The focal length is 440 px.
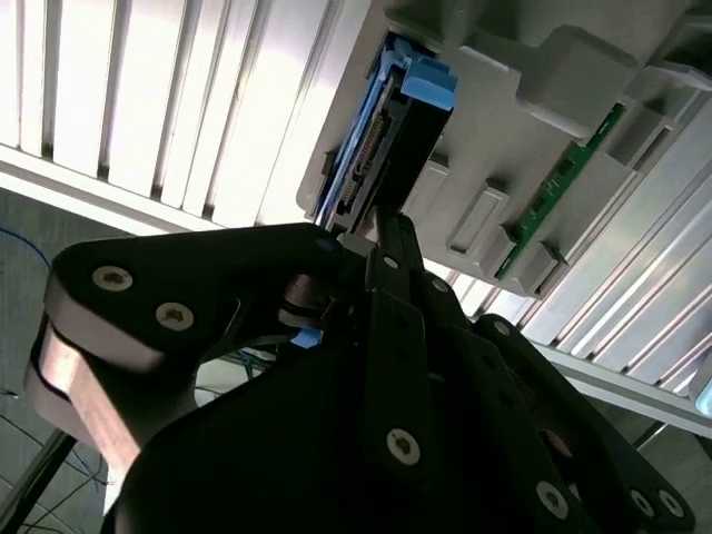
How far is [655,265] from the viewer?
346 mm

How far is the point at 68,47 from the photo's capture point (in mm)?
278

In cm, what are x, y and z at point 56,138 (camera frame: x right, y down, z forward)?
(-21.3, -9.0, 31.0)

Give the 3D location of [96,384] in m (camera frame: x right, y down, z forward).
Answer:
(-0.043, 0.020, 0.072)

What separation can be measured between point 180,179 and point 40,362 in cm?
26.4

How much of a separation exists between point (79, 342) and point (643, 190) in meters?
0.36

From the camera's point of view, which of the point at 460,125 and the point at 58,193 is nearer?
the point at 460,125

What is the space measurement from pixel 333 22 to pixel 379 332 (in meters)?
0.24

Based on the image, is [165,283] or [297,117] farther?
[297,117]

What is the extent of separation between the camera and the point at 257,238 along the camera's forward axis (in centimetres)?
10.5

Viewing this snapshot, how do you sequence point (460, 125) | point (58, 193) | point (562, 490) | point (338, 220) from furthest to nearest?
point (58, 193)
point (460, 125)
point (338, 220)
point (562, 490)

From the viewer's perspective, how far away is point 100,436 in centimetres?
7.2

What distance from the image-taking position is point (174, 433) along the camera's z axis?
0.203 ft

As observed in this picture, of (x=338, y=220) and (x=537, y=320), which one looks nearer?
(x=338, y=220)

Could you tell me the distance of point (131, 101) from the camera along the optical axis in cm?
29.5

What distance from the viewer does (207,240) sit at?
3.83 inches

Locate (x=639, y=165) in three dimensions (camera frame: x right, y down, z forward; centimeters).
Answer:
(17.9, -6.3, 27.5)

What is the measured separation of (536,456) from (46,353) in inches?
3.51

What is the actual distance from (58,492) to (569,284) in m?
2.34

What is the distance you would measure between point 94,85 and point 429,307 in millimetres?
293

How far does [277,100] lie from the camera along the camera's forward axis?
292 mm

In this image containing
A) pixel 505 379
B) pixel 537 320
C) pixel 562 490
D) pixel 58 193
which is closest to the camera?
pixel 562 490

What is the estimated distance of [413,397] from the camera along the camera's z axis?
75mm
